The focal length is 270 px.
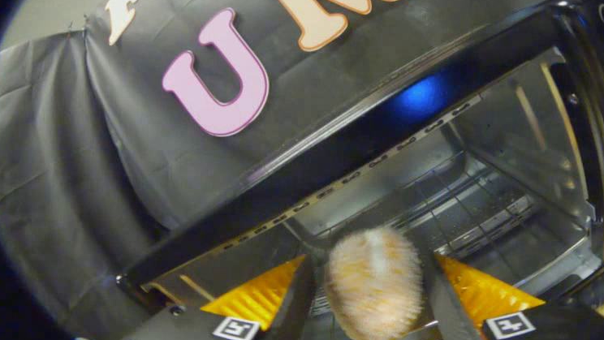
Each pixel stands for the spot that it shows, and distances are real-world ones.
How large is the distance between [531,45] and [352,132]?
0.221 feet

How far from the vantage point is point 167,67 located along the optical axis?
655mm

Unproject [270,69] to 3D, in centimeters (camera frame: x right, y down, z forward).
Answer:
(-8.3, -25.9, 57.1)

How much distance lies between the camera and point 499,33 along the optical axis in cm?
5.2

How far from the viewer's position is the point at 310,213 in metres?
0.350

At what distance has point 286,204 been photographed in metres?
0.089

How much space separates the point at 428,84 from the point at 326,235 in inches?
11.99

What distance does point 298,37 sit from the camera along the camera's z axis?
0.523 meters

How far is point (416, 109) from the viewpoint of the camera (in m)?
0.068

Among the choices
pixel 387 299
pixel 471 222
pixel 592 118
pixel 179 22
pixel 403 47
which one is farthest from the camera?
pixel 179 22

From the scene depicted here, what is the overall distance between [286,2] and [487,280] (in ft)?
2.109

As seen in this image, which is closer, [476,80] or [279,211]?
[476,80]

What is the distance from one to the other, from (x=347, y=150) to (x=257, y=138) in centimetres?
59.8

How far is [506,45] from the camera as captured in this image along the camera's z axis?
0.053 metres

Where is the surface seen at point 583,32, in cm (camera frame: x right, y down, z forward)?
(8.6, -5.2, 3.6)

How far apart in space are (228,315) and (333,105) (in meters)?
0.542

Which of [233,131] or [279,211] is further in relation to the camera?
[233,131]

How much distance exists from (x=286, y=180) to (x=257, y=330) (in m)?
0.061

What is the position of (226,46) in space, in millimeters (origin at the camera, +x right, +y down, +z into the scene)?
(-207, -336, 577)

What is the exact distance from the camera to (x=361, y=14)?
46.4 cm

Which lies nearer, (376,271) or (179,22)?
(376,271)

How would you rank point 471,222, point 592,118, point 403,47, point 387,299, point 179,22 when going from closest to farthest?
point 592,118 → point 387,299 → point 471,222 → point 403,47 → point 179,22

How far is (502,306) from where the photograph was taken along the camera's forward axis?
0.218 feet
